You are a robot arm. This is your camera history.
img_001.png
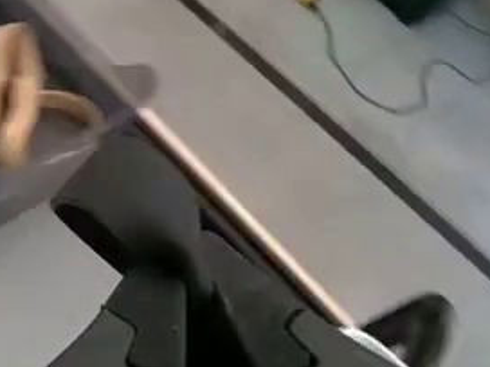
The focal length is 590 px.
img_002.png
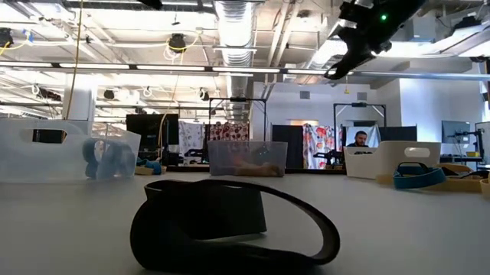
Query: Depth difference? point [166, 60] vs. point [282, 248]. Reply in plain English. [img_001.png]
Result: Seen from the camera, point [166, 60] lies further off than point [282, 248] by about 140cm.
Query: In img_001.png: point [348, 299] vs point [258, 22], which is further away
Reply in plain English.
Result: Of point [348, 299] and point [258, 22], the one with the larger depth is point [258, 22].
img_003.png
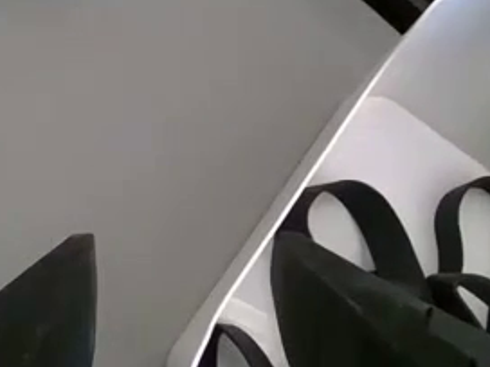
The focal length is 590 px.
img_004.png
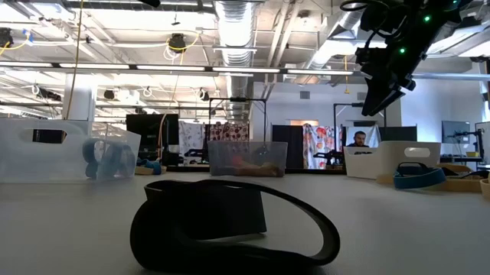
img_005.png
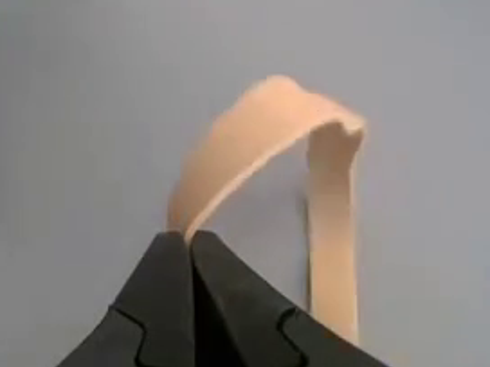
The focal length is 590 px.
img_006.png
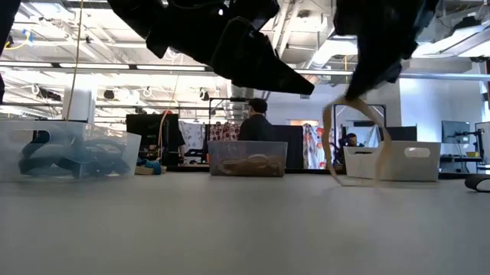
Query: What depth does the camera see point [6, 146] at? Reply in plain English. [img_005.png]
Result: Along the camera's viewing axis, point [6, 146] is 22cm out.
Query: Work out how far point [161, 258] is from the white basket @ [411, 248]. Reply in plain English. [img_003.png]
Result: Between point [161, 258] and the white basket @ [411, 248], the distance is 10cm.
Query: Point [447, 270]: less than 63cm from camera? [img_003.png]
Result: yes
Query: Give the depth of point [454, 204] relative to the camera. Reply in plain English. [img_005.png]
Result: Relative to the camera, point [454, 204] sits at a depth of 23cm.
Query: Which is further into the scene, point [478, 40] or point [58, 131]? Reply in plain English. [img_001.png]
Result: Comparing how far point [478, 40] and point [58, 131] are from the camera, the farther is point [478, 40].
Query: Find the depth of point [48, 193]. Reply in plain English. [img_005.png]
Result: Along the camera's viewing axis, point [48, 193] is 22cm out.
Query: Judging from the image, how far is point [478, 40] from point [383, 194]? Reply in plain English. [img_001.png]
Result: Taking depth into account, point [478, 40] and point [383, 194] are 128cm apart.
